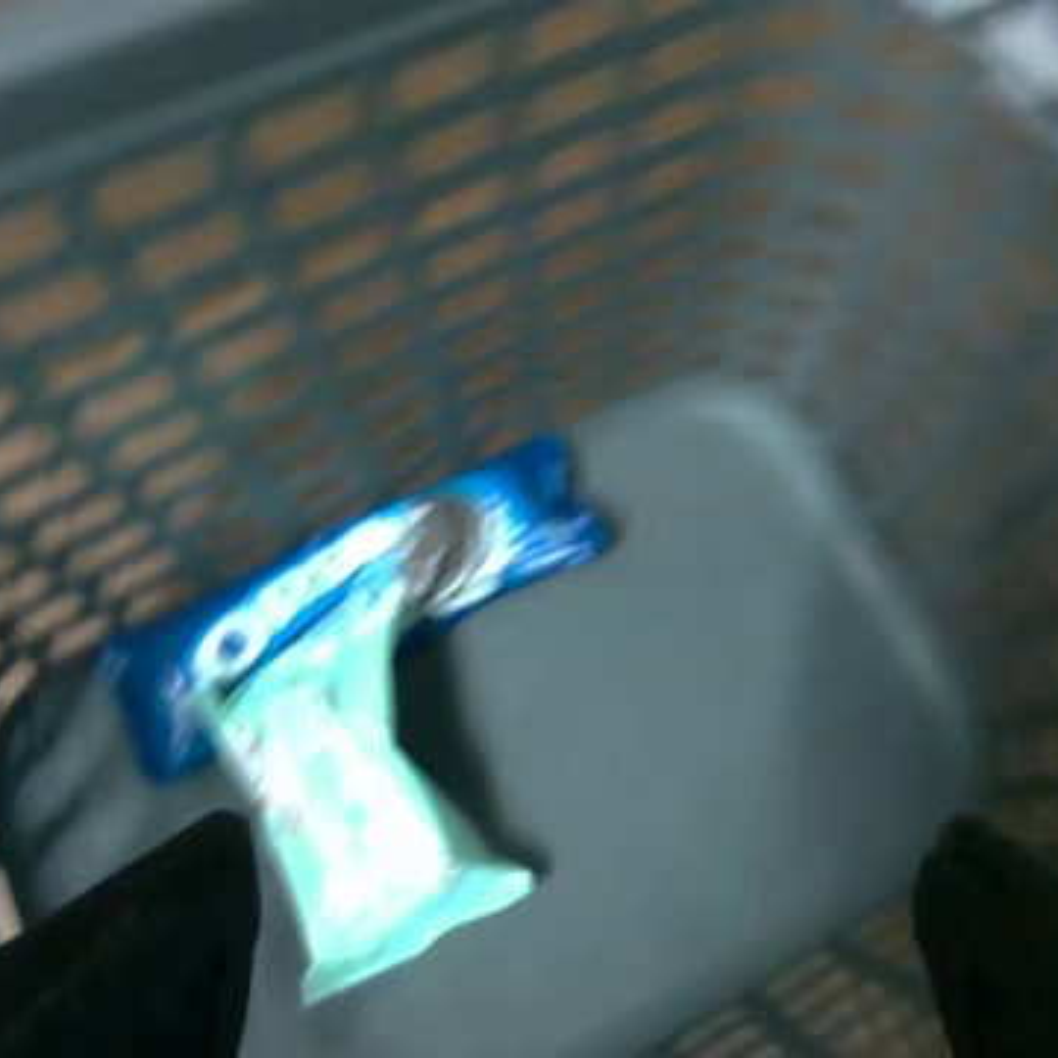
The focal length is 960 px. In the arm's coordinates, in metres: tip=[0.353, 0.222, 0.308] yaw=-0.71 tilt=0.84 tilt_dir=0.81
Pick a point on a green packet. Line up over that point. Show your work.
Green packet: pixel (392, 871)
Where the gripper would land: (530, 898)
Offset right in the image ≈ -0.050 m
Offset up in the image ≈ 0.008 m
Image right, in the arm's axes = (cos(yaw), sin(yaw)) = (cos(-0.71), sin(-0.71)) = (0.758, -0.652)
Image up, in the arm's axes = (-sin(yaw), cos(yaw)) = (0.652, 0.758)
Move = offset right × image right + offset up × image up = -0.050 × (0.758, -0.652) + 0.008 × (0.652, 0.758) = (-0.033, 0.039) m
Goal = tip + move = (0.353, 0.222) + (-0.033, 0.039) = (0.320, 0.261) m
Length of the move = √((-0.033)² + 0.039²) = 0.051 m
Lined up before the move (within 0.02 m)? 0.051 ≥ 0.02, so no
